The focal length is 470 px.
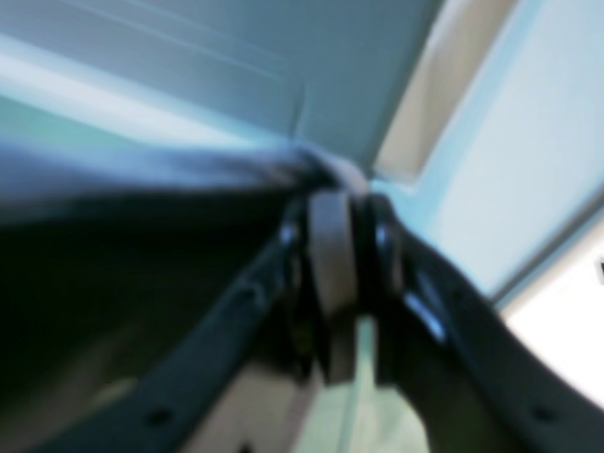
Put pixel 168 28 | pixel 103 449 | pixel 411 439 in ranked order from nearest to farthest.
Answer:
pixel 103 449 < pixel 411 439 < pixel 168 28

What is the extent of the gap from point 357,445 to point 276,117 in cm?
36.3

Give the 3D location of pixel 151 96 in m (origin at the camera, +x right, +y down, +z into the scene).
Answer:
(-0.170, -0.148, 0.570)

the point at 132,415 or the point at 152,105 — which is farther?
the point at 152,105

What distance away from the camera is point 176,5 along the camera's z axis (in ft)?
1.58

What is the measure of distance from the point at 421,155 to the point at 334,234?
51.9 centimetres

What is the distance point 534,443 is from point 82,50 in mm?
602

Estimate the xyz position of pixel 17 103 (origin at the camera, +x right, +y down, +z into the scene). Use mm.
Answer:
(-296, -127, 535)

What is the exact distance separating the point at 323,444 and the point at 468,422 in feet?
1.21

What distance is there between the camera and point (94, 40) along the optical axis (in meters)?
0.54

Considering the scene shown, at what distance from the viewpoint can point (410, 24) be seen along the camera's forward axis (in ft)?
1.45

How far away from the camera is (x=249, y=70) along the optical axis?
0.52m

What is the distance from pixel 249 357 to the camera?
0.232ft

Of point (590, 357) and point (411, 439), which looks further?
point (590, 357)

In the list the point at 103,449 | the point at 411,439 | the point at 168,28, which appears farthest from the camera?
the point at 168,28

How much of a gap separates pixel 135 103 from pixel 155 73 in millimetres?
44

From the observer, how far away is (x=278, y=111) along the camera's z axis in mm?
545

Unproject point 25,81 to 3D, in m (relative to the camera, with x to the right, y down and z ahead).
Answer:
(-0.295, -0.155, 0.549)

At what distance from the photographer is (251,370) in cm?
7.1

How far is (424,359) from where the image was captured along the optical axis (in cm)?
7.9

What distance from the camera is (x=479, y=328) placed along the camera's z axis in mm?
69

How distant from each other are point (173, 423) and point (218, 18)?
48.5 cm

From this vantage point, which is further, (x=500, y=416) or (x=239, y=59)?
(x=239, y=59)
